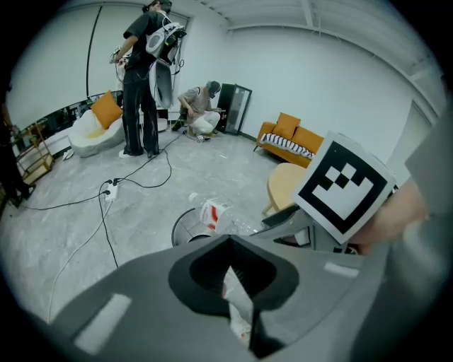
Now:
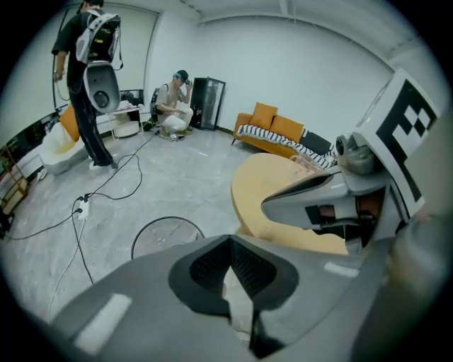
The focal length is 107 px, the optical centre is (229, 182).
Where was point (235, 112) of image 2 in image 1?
[259, 120]
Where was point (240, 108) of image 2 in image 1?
[264, 116]
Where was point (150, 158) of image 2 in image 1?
[178, 155]
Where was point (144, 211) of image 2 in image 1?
[173, 202]
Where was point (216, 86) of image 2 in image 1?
[243, 93]
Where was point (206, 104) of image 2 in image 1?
[231, 110]
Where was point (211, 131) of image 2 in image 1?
[234, 135]
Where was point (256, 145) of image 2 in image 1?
[277, 154]
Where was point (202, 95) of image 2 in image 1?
[229, 100]
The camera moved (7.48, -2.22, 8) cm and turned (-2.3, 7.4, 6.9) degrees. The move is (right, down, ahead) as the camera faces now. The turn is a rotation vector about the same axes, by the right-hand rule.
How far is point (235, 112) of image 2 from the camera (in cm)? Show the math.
Match in image 1: (259, 120)
Lens distortion: too large to triangulate
Estimated depth ~ 197.9 cm
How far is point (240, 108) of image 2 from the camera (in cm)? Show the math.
Match in image 1: (264, 116)
Lens distortion: too large to triangulate
Estimated depth ~ 188.9 cm
